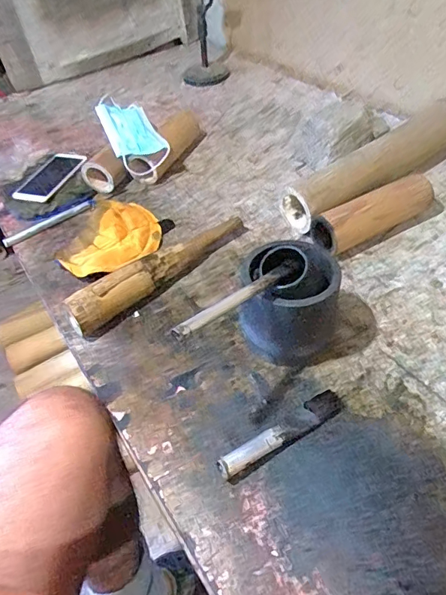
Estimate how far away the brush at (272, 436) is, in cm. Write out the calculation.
Edges: (221, 475), (339, 397)
Actual span parallel to the image plane ≈ 14.0 cm
Span in the image = √((339 − 221)² + (475 − 397)²) = 141 px
Focal length ≈ 450 px
Depth = focal length × actual span ÷ span in the image = 450 × 14.0 ÷ 141 = 44.7 cm
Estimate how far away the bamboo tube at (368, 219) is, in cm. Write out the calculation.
Edges: (322, 231), (429, 180)
Actual span parallel to the image plane ≈ 16.8 cm
Span in the image = √((429 − 322)² + (231 − 180)²) = 119 px
Depth = focal length × actual span ÷ span in the image = 450 × 16.8 ÷ 119 = 63.5 cm
